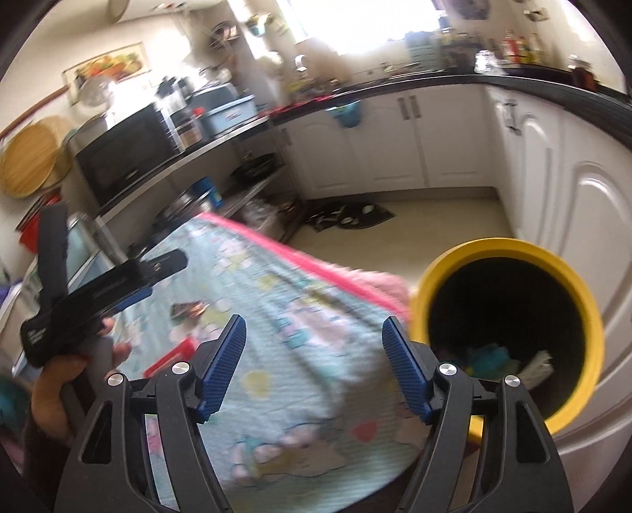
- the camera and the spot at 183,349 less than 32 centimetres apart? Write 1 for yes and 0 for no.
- 1
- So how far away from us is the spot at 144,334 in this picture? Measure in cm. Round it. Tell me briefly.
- Its depth is about 34 centimetres.
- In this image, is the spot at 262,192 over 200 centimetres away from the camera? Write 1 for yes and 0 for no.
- 0
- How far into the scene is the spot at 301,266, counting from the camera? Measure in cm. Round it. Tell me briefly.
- Estimated at 33 centimetres.
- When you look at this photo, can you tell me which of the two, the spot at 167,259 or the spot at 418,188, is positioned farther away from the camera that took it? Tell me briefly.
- Farther: the spot at 418,188
